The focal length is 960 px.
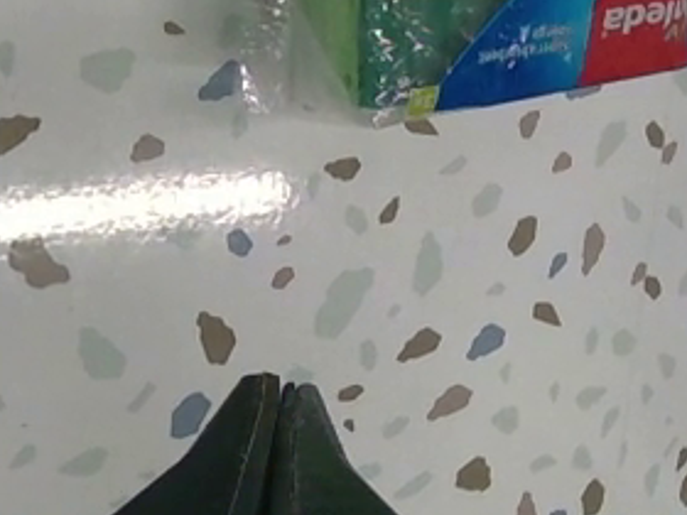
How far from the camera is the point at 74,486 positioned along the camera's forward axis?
0.28 metres

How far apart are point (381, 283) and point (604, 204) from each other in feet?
0.35

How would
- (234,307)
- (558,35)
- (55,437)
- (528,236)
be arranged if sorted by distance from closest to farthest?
(558,35)
(55,437)
(234,307)
(528,236)

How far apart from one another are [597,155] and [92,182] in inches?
7.78

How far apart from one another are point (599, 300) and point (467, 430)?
0.255 ft

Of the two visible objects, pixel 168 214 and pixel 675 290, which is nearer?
pixel 168 214

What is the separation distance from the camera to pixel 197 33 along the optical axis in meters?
0.27

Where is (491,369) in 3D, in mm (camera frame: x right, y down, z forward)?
(56, 42, 367)

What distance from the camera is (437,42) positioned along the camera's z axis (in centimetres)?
23.0

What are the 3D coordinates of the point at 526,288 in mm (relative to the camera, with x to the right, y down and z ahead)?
(69, 12, 364)

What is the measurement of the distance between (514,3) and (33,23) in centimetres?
12.1

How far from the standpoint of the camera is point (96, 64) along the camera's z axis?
0.826 feet

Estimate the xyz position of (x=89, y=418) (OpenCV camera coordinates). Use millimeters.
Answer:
(-74, 47, 279)

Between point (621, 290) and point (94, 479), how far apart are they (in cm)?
22.5

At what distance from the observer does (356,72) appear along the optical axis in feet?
0.75

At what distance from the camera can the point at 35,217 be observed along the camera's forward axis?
254 millimetres

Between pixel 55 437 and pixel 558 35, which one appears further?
pixel 55 437

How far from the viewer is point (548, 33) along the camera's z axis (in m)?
0.24

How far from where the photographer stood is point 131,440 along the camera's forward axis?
0.949 ft

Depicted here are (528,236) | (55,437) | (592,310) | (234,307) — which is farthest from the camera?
(592,310)

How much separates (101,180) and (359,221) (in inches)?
3.50

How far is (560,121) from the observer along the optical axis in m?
0.35

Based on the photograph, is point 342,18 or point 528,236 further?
point 528,236
